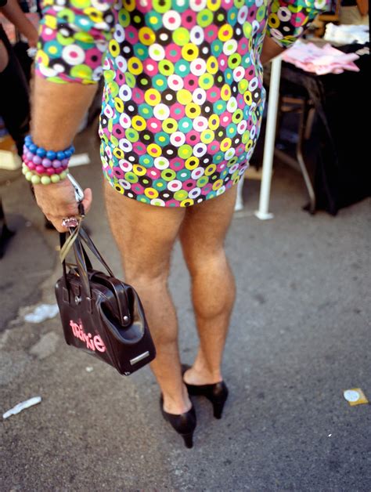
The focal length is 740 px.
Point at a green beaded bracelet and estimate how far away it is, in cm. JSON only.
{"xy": [42, 177], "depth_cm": 136.8}
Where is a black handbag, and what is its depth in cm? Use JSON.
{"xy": [102, 311], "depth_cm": 145.3}
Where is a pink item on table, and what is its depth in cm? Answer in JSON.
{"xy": [320, 59], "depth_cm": 250.4}
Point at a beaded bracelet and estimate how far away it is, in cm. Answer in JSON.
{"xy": [45, 163], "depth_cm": 134.5}
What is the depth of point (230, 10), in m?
1.32
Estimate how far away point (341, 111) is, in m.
2.58
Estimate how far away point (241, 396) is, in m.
1.96
